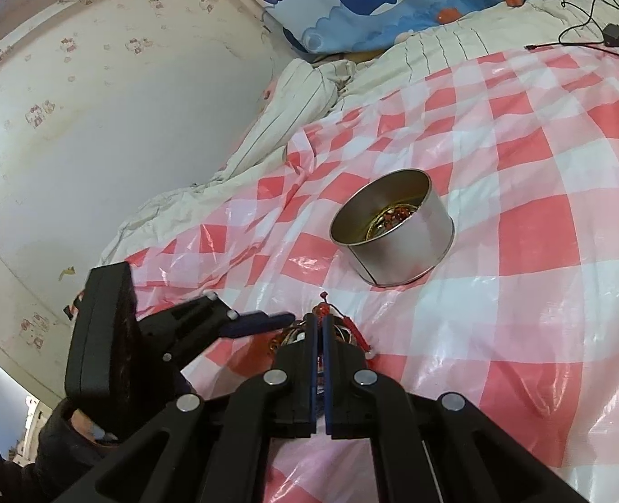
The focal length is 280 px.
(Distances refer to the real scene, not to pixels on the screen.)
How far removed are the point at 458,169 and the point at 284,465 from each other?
0.303 metres

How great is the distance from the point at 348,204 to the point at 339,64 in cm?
83.8

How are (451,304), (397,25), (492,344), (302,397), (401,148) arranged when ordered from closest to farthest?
1. (302,397)
2. (492,344)
3. (451,304)
4. (401,148)
5. (397,25)

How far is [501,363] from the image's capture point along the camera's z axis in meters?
0.114

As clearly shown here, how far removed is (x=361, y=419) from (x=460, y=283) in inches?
5.23

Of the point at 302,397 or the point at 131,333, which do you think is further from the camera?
the point at 131,333

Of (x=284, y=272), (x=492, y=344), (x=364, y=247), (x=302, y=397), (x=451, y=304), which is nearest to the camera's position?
(x=302, y=397)

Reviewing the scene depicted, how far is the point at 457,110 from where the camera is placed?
1.042 ft

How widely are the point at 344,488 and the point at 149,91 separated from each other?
126.7 cm

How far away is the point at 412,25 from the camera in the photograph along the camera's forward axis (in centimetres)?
65.9

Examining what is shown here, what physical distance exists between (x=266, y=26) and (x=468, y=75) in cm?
94.8

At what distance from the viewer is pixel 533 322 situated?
112mm

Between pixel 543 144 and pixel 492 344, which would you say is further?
pixel 543 144

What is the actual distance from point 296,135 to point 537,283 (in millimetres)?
528

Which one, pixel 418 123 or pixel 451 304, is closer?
pixel 451 304

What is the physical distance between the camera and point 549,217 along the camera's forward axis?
0.425 feet

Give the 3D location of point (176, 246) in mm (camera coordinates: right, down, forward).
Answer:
(-266, -11, 509)

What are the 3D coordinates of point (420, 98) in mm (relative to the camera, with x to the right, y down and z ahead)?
(196, -276, 413)

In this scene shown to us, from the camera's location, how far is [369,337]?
19.6 centimetres

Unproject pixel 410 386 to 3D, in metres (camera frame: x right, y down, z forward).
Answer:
(0.061, 0.082, 0.146)

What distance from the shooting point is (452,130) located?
0.288 metres

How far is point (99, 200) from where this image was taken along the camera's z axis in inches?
29.75

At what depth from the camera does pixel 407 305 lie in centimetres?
18.8
